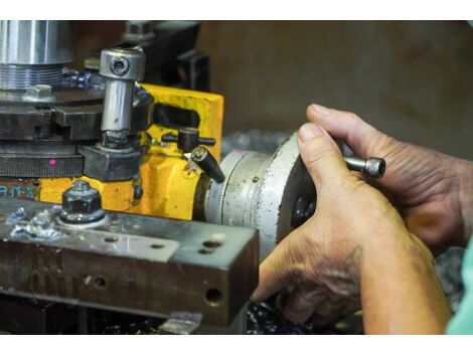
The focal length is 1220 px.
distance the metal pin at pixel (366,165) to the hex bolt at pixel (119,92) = 25.8 cm.
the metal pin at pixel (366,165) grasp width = 1.7 cm.
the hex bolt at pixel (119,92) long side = 9.4 cm.
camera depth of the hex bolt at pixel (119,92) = 113.9 cm.
